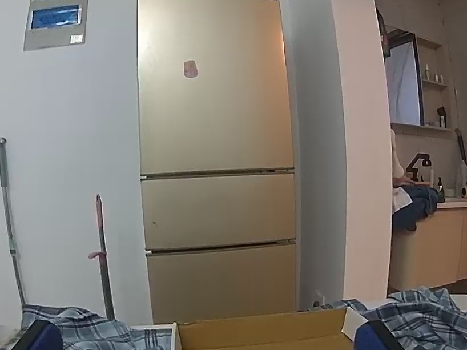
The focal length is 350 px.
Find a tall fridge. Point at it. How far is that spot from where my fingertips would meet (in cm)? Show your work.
Where the fingertips would meet: pixel (208, 311), depth ≈ 13.1 cm
Tall fridge: pixel (217, 176), depth ≈ 114.7 cm
Ahead = object depth - fingertip depth = 114.7 - 13.1 = 101.6 cm
Right of the fingertips ≈ 2.6 cm
Down from the fingertips ≈ -17.8 cm
Total distance = √(ahead² + right² + down²) = √(101.6² + 2.6² + (-17.8)²) = 103.2 cm
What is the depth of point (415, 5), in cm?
169.6
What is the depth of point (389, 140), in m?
1.31
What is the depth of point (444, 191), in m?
1.84
